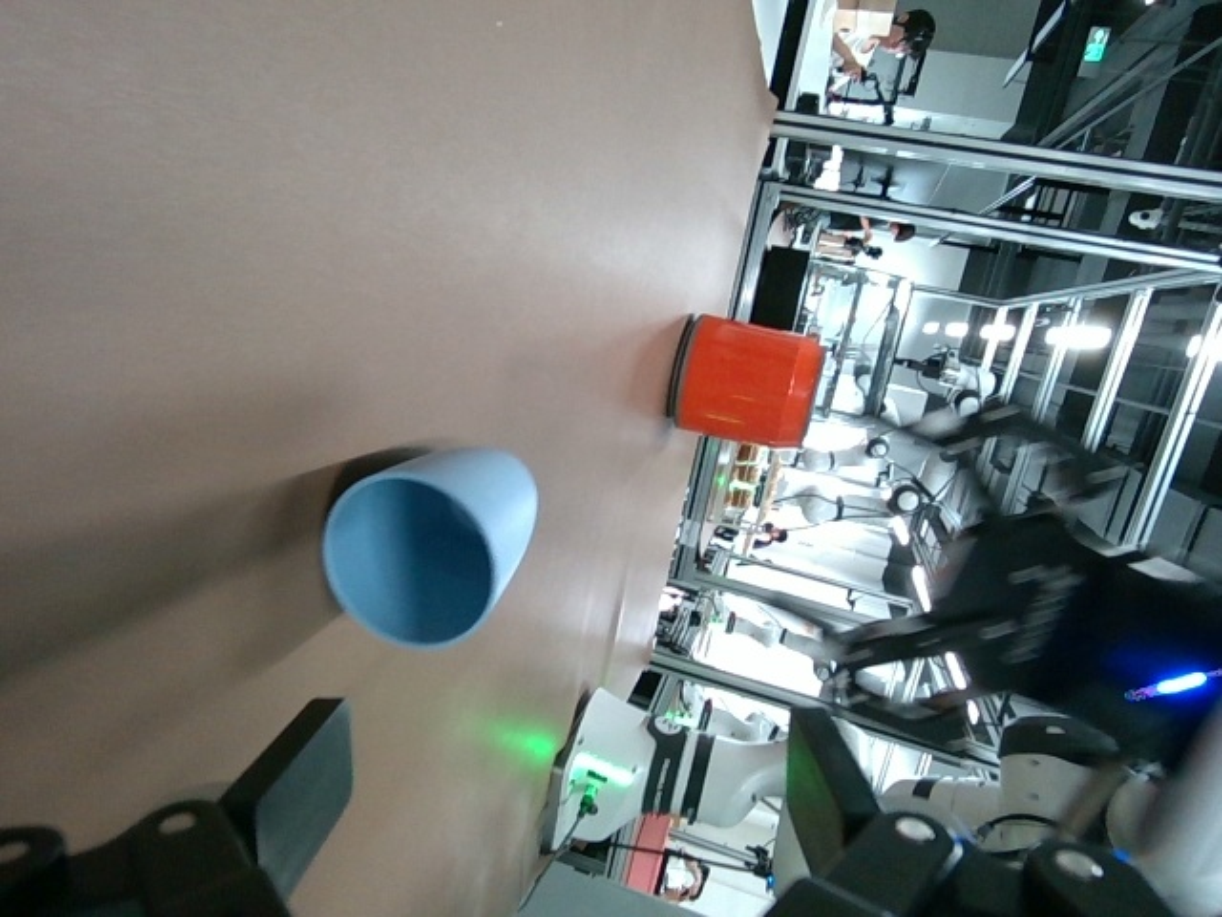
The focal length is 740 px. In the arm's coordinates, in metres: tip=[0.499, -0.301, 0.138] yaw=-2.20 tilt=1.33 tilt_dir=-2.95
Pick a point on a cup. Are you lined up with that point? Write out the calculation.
Cup: at (426, 539)
Spot straight below the gripper: (53, 579)
Error right in the picture ≈ 0.128 m
Error up in the picture ≈ -0.135 m (measured in the arm's xy plane; from this camera angle, the point appears above the landing spot)
Picture right, in the arm's axes = (cos(yaw), sin(yaw)) = (cos(-2.20), sin(-2.20)) = (-0.589, -0.808)
Picture up, in the arm's axes = (-sin(yaw), cos(yaw)) = (0.808, -0.589)
Move = error right × picture right + error up × picture up = 0.128 × (-0.589, -0.808) + (-0.135) × (0.808, -0.589) = (-0.184, -0.024) m
Goal = tip + move = (0.499, -0.301) + (-0.184, -0.024) = (0.315, -0.325) m
Length of the move = √((-0.184)² + (-0.024)²) = 0.186 m
Lined up (within 0.02 m)? 0.186 ≥ 0.02, so no
